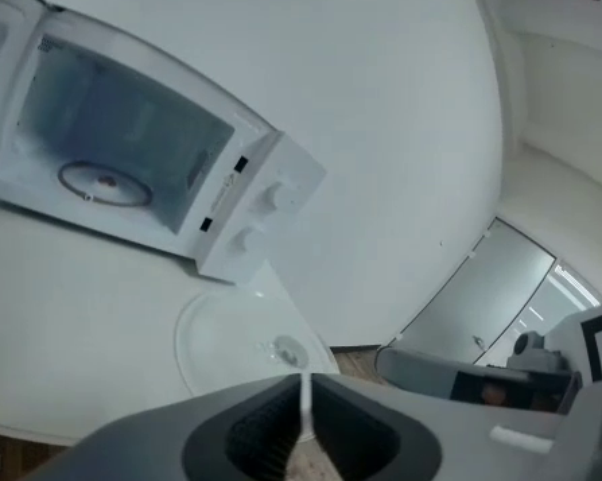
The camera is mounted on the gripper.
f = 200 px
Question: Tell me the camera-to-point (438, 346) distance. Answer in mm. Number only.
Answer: 1933

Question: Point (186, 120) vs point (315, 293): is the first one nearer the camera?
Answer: Yes.

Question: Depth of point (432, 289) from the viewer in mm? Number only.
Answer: 2047

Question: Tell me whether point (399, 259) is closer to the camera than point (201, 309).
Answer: No.

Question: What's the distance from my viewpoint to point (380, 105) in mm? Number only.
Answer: 704

